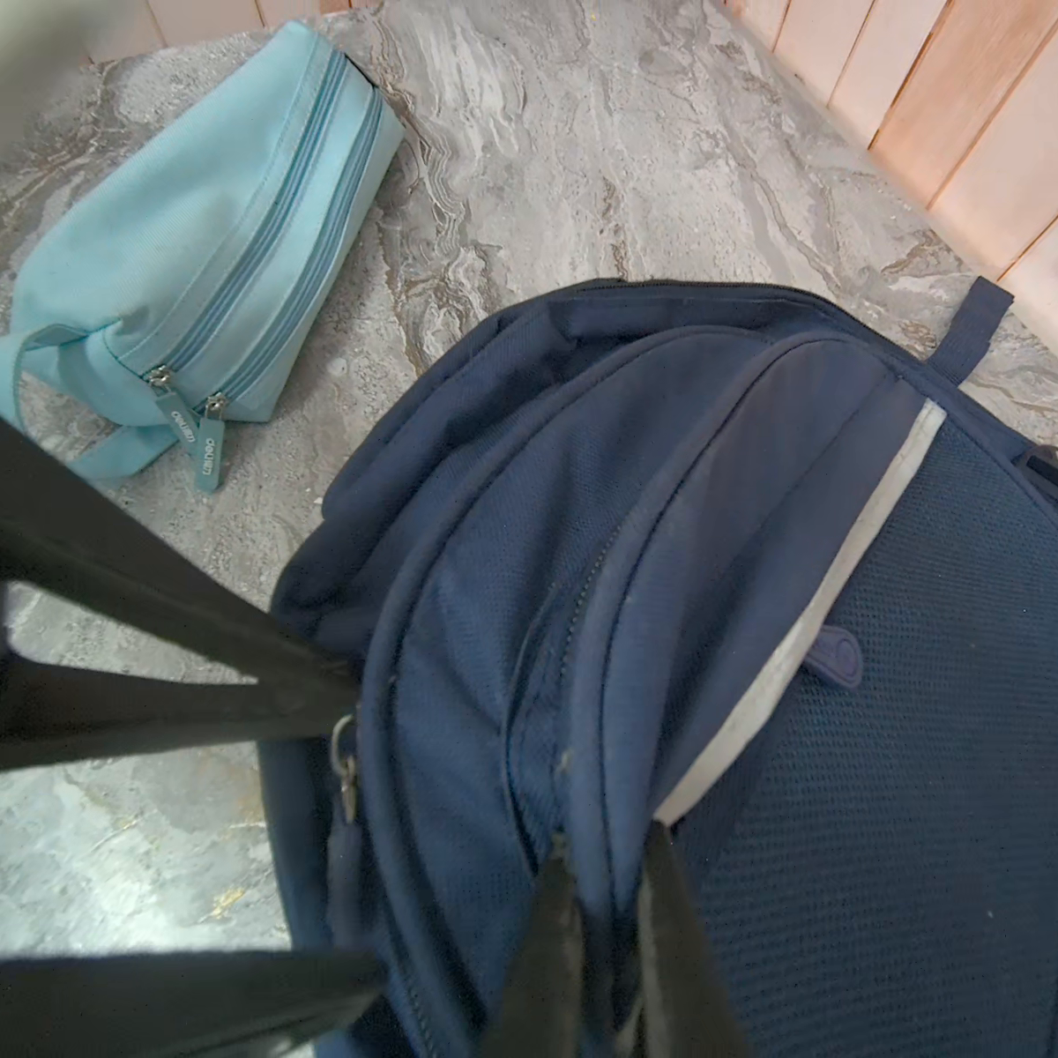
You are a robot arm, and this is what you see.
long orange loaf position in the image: Not in view.
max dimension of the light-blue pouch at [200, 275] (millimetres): 221
